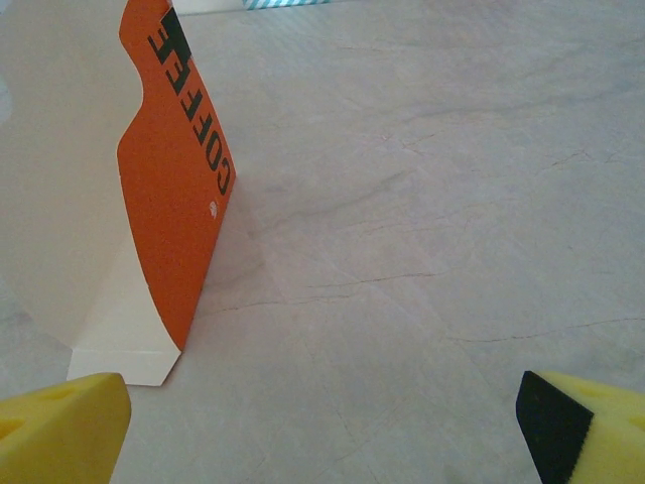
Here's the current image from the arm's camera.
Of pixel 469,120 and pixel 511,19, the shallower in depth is pixel 469,120.
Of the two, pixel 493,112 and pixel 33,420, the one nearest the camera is pixel 33,420.
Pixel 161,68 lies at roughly 157 millimeters from the camera.
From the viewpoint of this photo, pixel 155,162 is 149 millimeters away.
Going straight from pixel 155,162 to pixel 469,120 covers 192 millimeters.
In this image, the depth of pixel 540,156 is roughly 223 millimeters.
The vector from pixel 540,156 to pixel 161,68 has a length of 201 millimeters.
